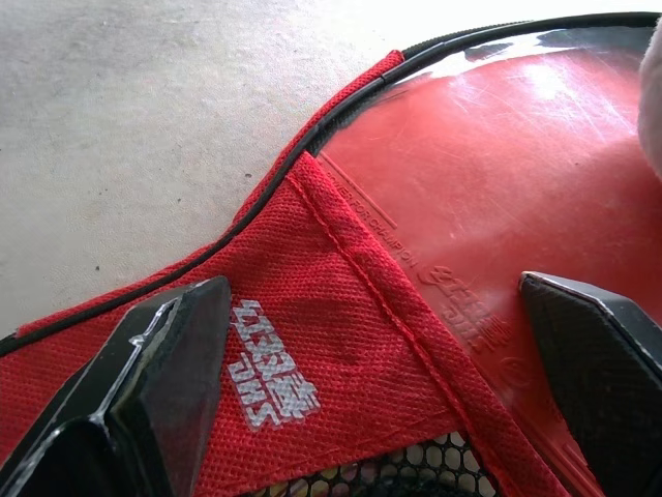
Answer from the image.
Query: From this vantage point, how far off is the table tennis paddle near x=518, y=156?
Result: 11.8 cm or so.
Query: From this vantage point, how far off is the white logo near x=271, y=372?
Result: 9.3 cm or so.
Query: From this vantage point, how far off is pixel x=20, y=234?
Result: 12.0 cm or so.
